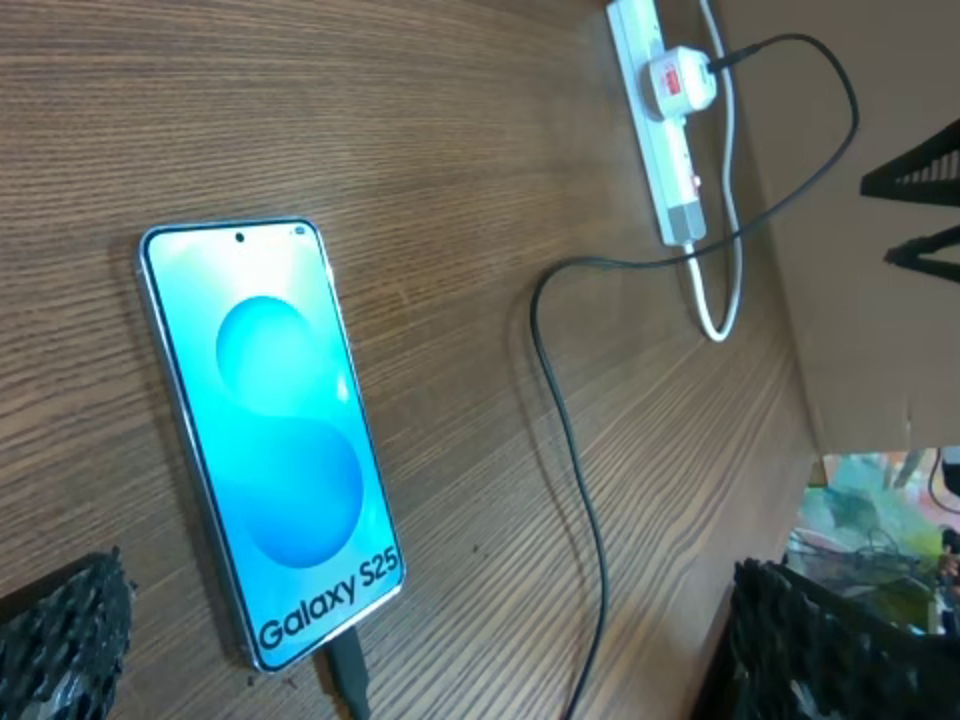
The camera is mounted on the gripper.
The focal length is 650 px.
distance from fingertips to the phone near 273,461?
Around 5.2 inches
